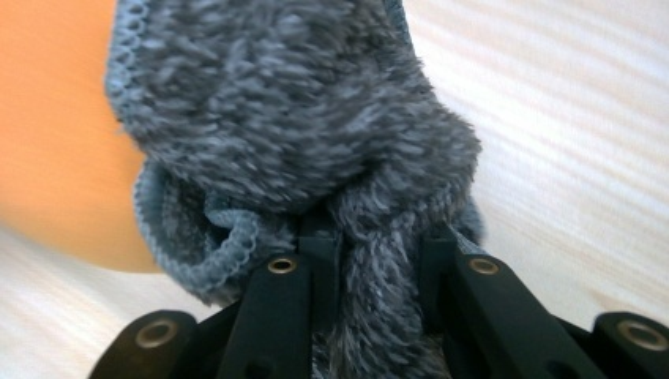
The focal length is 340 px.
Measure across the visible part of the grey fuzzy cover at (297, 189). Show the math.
Physical size: about 8.5 cm
Edge pixels: (134, 189), (469, 189)
Size in the image = 469 - 134 = 335 px
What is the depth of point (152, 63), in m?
0.07
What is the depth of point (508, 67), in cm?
16.1
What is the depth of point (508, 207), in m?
0.15
